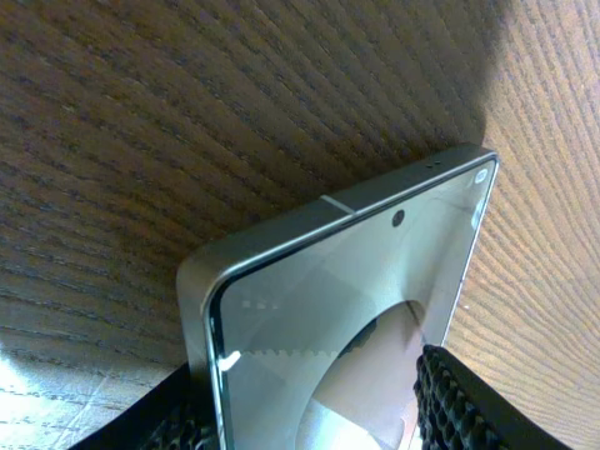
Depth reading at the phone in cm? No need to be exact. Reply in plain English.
Roughly 8 cm from the viewpoint.
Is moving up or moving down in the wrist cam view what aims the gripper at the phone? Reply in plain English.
The gripper should go up.
